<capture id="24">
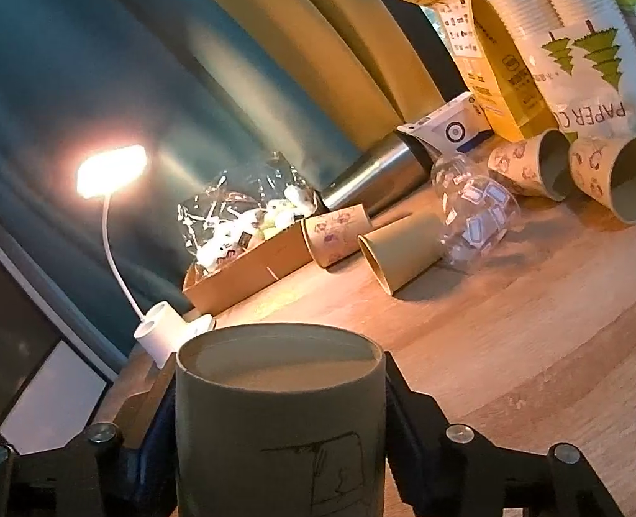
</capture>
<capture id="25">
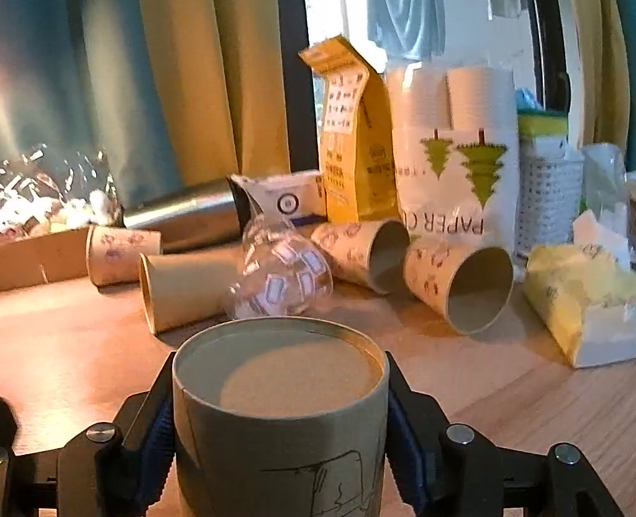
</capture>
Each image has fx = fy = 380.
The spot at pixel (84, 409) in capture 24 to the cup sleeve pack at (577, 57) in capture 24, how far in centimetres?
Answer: Around 85.0cm, point to point.
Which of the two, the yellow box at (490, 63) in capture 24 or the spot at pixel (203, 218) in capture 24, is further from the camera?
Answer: Farther: the spot at pixel (203, 218) in capture 24
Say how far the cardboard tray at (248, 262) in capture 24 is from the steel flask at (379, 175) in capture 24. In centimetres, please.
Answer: Just about 23.3cm.
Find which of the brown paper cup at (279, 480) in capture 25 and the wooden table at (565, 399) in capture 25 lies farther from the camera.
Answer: I think the wooden table.
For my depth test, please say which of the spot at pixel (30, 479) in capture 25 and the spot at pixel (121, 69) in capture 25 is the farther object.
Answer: My answer is the spot at pixel (121, 69) in capture 25.
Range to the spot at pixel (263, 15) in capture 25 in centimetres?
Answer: 45.0cm, roughly.
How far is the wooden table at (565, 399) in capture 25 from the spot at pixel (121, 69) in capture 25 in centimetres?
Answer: Around 56.8cm.
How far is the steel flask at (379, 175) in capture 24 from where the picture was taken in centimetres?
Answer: Approximately 53.7cm.
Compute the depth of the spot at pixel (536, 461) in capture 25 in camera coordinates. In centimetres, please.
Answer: The camera is 6.9cm from the spot at pixel (536, 461) in capture 25.
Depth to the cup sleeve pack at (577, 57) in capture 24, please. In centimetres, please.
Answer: The cup sleeve pack at (577, 57) in capture 24 sits about 28.0cm away.
